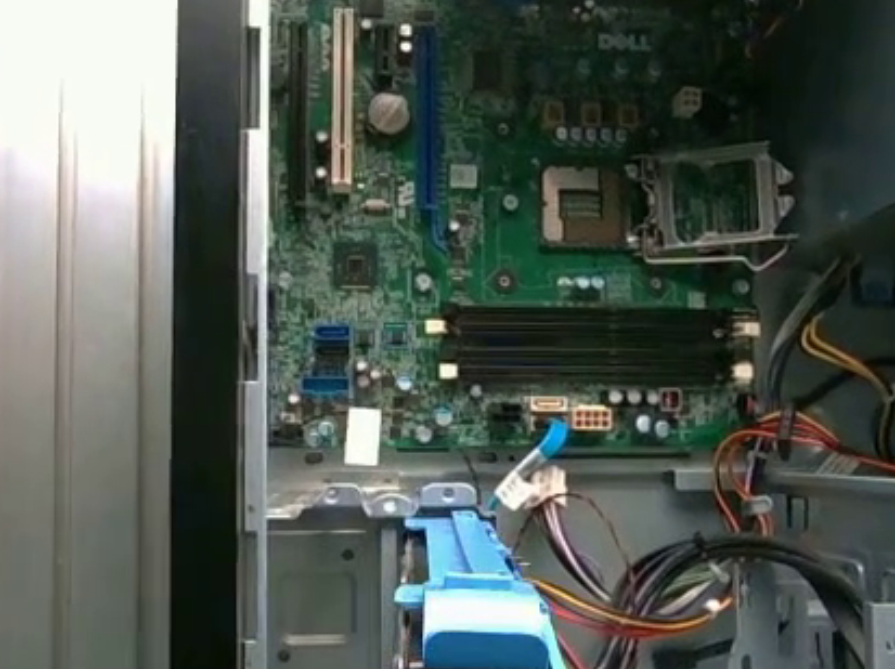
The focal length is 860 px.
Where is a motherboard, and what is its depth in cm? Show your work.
Position in the image: (532, 200)
Edge pixels: (522, 443), (531, 3)
Span in pixels = √((531 - 522)² + (443 - 3)²) = 440 px
Actual span ≈ 21.7 cm
Depth = focal length · actual span / span in pixels = 860 · 21.7 / 440 = 42.4 cm
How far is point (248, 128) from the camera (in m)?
0.255
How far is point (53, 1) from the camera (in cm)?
42.5
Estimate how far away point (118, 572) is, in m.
0.414
